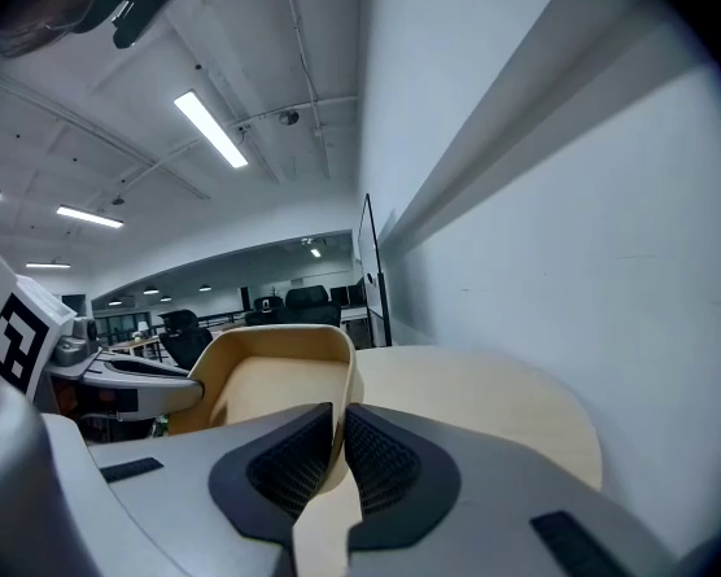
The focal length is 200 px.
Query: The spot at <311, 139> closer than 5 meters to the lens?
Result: Yes
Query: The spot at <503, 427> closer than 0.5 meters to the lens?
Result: Yes
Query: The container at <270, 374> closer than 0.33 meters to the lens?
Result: Yes
